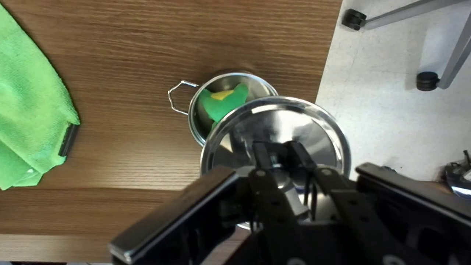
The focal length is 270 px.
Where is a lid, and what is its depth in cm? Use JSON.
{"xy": [277, 119], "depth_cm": 17.7}
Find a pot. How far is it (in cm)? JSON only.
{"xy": [225, 81], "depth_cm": 29.0}
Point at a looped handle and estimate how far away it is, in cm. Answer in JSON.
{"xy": [184, 82], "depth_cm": 29.3}
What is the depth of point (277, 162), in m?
0.158
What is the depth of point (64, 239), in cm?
42.5
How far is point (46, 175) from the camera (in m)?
0.355
